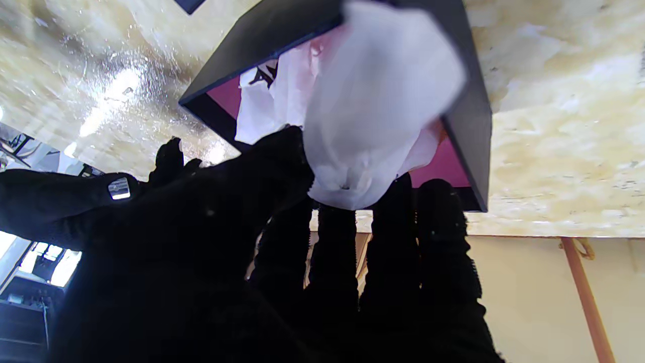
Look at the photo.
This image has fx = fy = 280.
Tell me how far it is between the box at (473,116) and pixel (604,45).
0.072 metres.

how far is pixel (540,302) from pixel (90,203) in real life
0.444 metres.

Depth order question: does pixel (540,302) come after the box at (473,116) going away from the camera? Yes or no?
Yes.

